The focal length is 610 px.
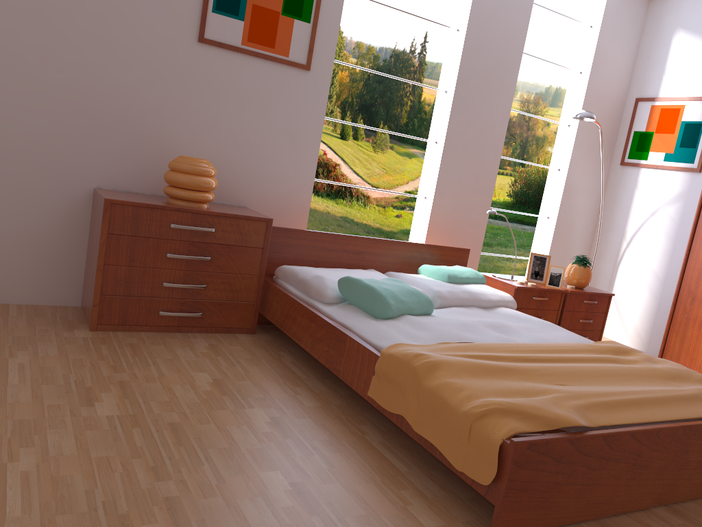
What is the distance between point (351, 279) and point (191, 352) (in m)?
0.80

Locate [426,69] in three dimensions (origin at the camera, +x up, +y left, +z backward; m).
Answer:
(1.94, -0.75, -6.09)

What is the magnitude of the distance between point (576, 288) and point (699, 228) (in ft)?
2.64

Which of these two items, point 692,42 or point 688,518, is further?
point 692,42

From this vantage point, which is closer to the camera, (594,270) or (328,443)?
(328,443)

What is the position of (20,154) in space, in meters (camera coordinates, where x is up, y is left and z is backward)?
(0.51, 1.56, -2.88)

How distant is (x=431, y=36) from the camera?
19.8ft

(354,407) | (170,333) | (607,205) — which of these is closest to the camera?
(354,407)

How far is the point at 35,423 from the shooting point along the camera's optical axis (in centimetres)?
188

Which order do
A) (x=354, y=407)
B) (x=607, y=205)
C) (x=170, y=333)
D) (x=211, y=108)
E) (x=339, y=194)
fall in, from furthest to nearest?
(x=339, y=194) > (x=607, y=205) > (x=211, y=108) > (x=170, y=333) > (x=354, y=407)

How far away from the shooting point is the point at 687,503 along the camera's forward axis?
2135mm

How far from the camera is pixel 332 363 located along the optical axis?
2.56m

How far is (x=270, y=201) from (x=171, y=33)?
102 cm

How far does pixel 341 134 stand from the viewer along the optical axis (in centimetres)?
593

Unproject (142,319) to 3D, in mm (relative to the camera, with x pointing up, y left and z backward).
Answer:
(-268, 997, -2914)

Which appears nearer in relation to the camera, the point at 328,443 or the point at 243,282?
the point at 328,443

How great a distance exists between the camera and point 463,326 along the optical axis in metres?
2.82

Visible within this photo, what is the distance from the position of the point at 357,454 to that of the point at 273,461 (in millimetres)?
306

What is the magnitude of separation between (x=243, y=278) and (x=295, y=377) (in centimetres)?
68

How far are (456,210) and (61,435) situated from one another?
2980mm

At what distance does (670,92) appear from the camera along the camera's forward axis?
14.6 ft

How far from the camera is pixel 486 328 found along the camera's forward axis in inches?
113

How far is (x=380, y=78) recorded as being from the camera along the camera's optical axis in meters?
5.96
